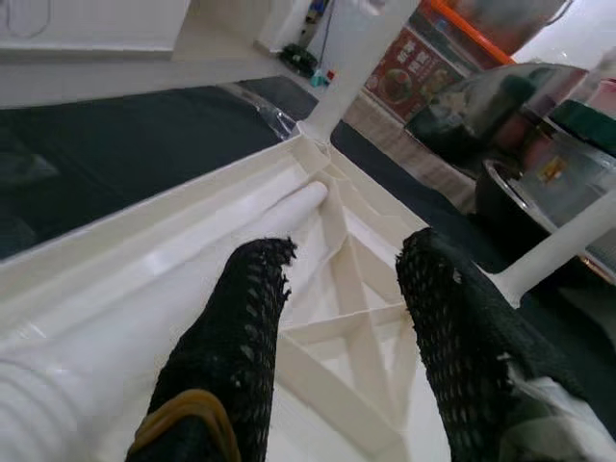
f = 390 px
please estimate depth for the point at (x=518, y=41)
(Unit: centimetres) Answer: Maybe 93.7 centimetres.
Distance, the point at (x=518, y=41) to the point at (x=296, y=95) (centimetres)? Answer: 62.6 centimetres
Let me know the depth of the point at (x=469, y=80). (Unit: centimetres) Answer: Around 97.0 centimetres.
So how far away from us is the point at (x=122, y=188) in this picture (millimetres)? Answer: 297 millimetres.
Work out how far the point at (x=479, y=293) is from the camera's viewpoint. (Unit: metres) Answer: 0.069 metres, roughly.
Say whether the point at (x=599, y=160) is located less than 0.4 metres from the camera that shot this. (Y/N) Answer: N
